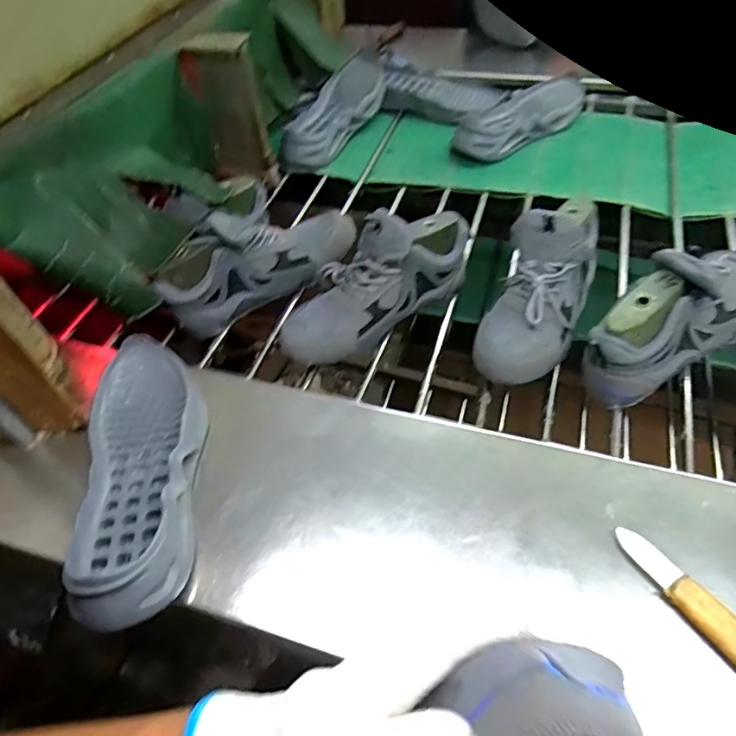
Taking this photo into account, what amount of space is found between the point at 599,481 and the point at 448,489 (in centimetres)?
13.9

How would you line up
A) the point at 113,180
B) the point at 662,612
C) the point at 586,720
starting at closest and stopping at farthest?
the point at 586,720 → the point at 662,612 → the point at 113,180

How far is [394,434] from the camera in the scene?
0.53m

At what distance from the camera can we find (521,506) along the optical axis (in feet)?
1.56

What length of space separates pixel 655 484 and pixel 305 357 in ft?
1.25

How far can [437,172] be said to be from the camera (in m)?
0.89

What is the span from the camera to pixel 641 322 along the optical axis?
0.51 meters

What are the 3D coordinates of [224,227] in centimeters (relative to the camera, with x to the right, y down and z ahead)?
(-16.8, -16.4, 60.9)

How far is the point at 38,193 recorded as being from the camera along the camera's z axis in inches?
21.64

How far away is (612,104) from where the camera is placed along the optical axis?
976 millimetres

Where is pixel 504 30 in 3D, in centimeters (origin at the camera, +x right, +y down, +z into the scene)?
(28.4, -70.0, 108.1)

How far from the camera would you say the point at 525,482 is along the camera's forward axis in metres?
0.49

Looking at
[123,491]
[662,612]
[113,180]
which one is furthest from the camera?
[113,180]

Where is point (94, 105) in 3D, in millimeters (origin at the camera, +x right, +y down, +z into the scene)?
(-321, -308, 612)

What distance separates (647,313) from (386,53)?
879mm

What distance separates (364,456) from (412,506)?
71 millimetres

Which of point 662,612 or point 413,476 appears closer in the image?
point 662,612

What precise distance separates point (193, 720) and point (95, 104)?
0.64m

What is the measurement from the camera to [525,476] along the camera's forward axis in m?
0.49

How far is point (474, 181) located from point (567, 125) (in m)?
0.23

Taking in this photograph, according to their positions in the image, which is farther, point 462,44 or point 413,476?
point 462,44

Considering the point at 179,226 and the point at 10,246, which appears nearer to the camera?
the point at 10,246

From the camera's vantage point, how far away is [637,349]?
20.44 inches
